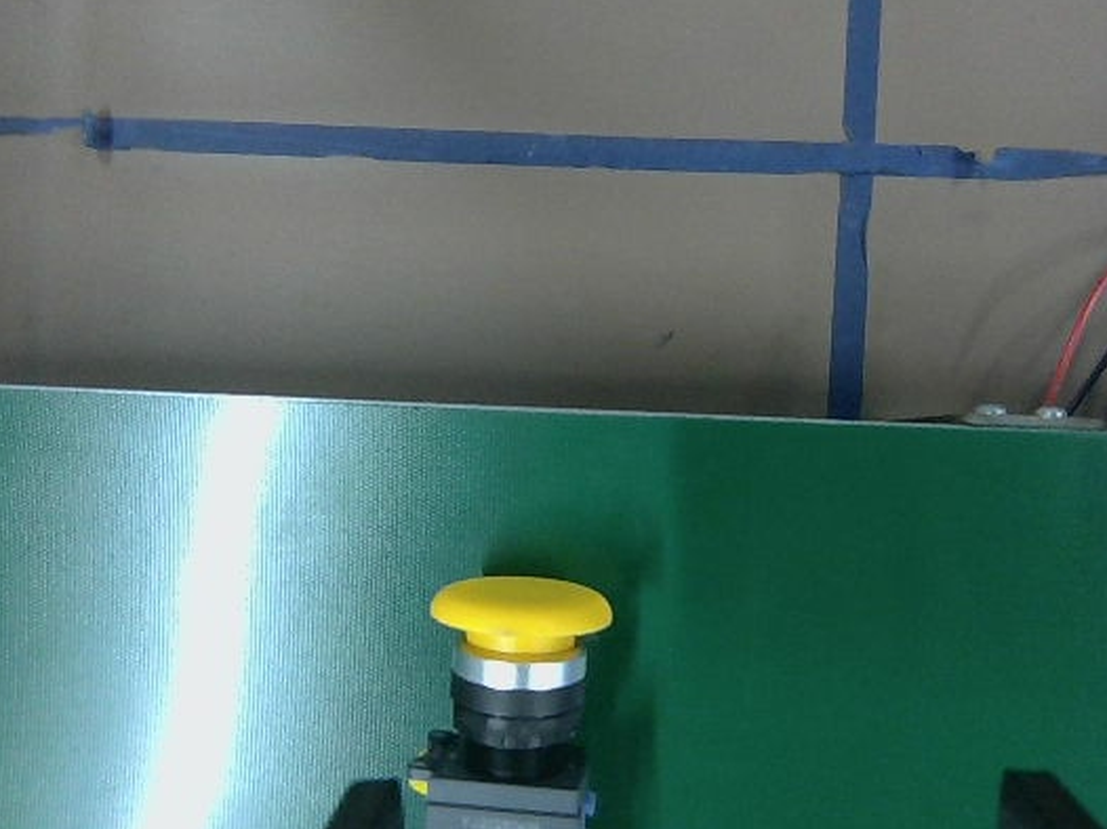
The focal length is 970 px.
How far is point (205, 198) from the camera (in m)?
0.303
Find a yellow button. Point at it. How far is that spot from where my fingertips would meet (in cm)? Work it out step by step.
Where the fingertips would meet: at (697, 805), depth ≈ 16.0 cm
Yellow button: at (527, 615), depth ≈ 20.6 cm
Ahead = object depth - fingertip depth = 20.6 - 16.0 = 4.6 cm
Right of the fingertips ≈ -3.3 cm
Down from the fingertips ≈ -2.3 cm
Total distance = sqrt(ahead^2 + right^2 + down^2) = sqrt(4.6^2 + (-3.3)^2 + (-2.3)^2) = 6.1 cm
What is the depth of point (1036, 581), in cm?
22.8
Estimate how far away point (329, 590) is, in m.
0.231
